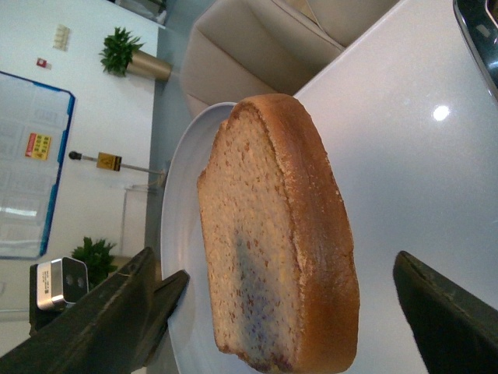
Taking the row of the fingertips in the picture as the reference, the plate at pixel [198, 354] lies below it.
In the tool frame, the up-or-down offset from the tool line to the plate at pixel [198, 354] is 0.17 meters down.
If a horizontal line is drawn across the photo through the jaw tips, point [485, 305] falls below it.
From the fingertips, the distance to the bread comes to 0.01 meters.
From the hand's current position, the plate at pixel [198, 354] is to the left.
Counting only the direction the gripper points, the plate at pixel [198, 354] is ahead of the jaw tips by 0.07 meters.
